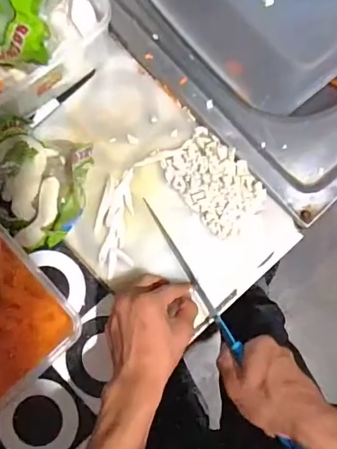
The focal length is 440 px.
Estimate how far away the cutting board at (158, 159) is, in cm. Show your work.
Opposite edges: (55, 111), (246, 291)
True span ≈ 28.9 cm
Span in the image = √((246 - 55)² + (291 - 111)²) = 262 px
Depth = focal length · true span / span in the image = 440 · 28.9 / 262 = 48.5 cm
